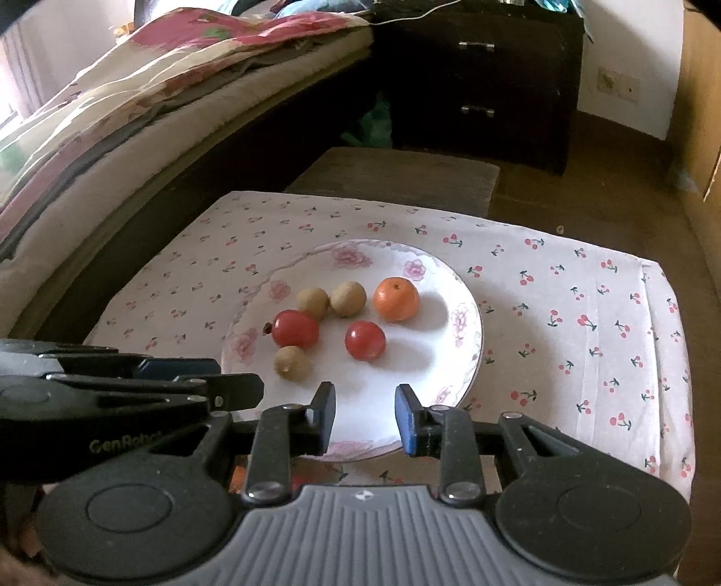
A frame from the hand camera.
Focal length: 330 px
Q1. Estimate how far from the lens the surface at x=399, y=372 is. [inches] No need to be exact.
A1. ~9 in

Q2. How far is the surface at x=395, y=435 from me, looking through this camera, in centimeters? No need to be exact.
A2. ~19 cm

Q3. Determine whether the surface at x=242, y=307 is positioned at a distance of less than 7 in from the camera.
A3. no

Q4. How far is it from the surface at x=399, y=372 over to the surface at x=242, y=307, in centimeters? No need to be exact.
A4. ~13 cm

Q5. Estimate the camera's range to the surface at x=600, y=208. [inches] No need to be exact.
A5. ~29 in

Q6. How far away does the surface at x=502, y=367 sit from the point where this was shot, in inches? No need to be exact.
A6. ~9 in

